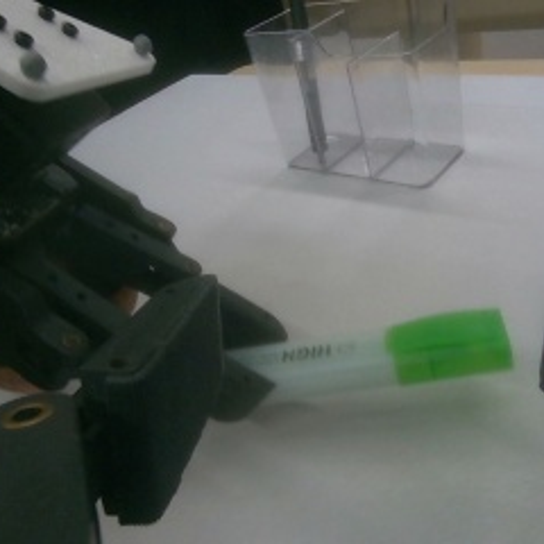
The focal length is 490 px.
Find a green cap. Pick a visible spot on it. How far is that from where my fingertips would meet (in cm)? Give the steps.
Where the fingertips would meet: at (375, 300), depth ~ 11.2 cm
Green cap: at (443, 345), depth ~ 17.3 cm
Ahead = object depth - fingertip depth = 17.3 - 11.2 = 6.1 cm
Right of the fingertips ~ 2.8 cm
Down from the fingertips ~ 1.9 cm
Straight-line distance = sqrt(ahead**2 + right**2 + down**2) = sqrt(6.1**2 + 2.8**2 + 1.9**2) = 7.0 cm
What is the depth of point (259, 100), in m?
0.529
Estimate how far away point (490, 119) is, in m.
0.375
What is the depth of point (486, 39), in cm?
164.2
